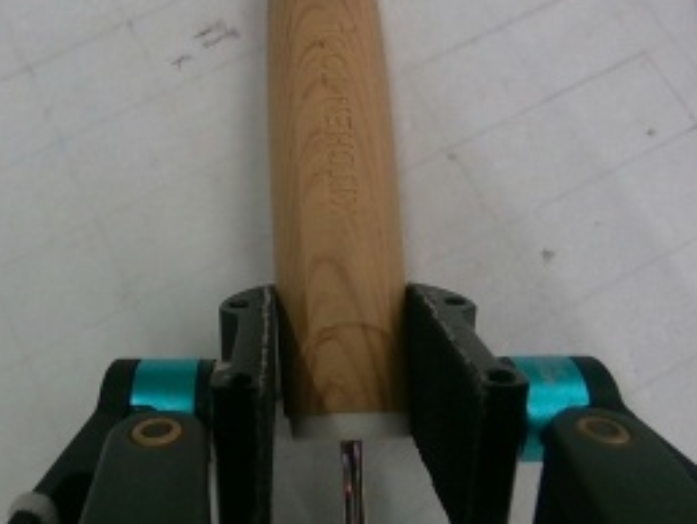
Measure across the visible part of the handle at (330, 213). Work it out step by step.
Physical size ≈ 2.0 cm
Endpoints: (275, 217), (399, 209)
Size in the image = √((399 - 275)² + (217 - 209)²) = 124 px
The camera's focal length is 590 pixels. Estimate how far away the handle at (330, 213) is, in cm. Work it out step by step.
Depth = focal length · physical size / size in the image = 590 · 2.0 / 124 = 9.5 cm
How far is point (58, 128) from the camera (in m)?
0.12
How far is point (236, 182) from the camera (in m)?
0.12
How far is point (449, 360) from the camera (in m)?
0.07
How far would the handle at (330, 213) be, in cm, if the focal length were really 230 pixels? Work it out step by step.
Depth = focal length · physical size / size in the image = 230 · 2.0 / 124 = 3.7 cm
